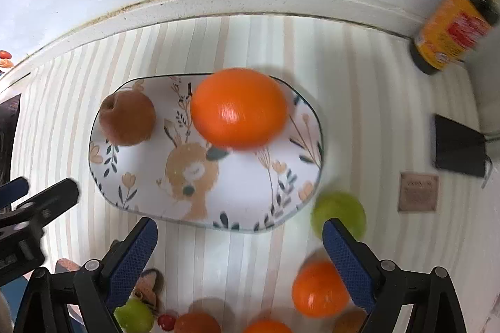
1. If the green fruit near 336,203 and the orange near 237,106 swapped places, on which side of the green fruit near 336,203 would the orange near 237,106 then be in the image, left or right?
right
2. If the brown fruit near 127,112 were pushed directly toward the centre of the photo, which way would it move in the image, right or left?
right
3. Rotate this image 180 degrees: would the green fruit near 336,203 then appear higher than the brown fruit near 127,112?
yes
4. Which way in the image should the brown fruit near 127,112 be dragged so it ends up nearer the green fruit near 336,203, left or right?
right
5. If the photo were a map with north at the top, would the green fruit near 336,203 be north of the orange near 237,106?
no
